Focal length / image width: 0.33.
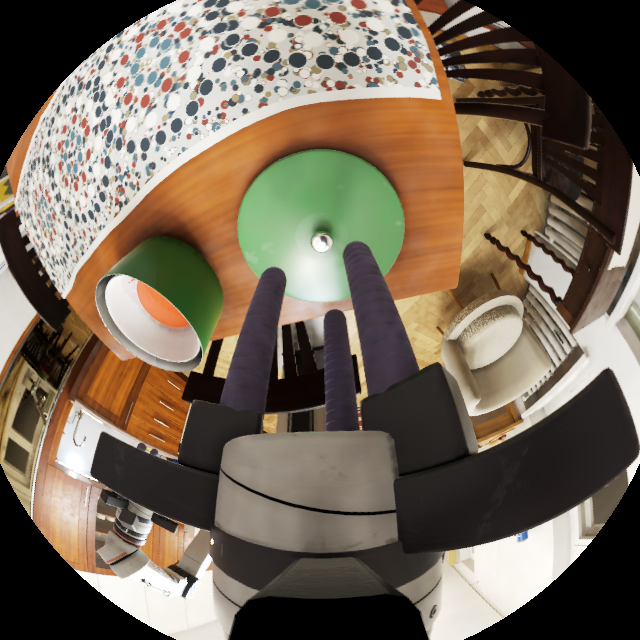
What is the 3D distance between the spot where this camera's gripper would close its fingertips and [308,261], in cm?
8.2

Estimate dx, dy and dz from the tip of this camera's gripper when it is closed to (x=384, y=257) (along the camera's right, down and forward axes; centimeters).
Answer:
(6.7, -4.0, 7.1)

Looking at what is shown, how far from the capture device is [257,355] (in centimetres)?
7.8

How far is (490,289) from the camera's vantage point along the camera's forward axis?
3.852 ft

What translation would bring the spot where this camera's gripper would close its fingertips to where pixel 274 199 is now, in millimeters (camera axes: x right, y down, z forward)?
(-42, -82, 28)

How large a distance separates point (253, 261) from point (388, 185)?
155 mm

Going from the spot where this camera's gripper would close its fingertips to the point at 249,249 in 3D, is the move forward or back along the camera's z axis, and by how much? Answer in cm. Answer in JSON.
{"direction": "forward", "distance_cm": 6.3}

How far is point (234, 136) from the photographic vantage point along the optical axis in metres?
0.13

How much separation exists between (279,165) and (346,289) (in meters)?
0.15

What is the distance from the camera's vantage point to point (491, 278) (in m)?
1.11

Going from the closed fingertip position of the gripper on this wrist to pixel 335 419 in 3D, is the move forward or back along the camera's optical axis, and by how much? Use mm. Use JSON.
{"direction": "back", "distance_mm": 45}

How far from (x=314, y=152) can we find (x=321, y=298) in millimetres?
159

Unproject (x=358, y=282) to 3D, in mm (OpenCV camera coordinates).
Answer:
(16, -15, 85)

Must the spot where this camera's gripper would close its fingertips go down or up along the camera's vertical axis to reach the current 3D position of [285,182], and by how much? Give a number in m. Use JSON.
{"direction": "up", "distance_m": 0.093}

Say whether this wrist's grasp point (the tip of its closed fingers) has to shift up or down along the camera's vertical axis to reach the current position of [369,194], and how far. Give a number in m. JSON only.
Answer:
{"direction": "up", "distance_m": 0.086}

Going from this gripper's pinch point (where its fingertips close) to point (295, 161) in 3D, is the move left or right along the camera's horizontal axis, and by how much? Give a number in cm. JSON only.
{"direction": "left", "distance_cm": 2.2}

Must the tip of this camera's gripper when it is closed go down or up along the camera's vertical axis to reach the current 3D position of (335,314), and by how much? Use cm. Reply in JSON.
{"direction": "down", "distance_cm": 2.3}

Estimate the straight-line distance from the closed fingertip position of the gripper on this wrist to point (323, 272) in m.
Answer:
0.09

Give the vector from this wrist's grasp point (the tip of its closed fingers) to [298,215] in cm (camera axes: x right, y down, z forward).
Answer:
(-2.1, -7.0, 3.9)

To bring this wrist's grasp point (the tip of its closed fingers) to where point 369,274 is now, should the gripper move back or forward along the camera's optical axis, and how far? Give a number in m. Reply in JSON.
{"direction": "back", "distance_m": 0.053}
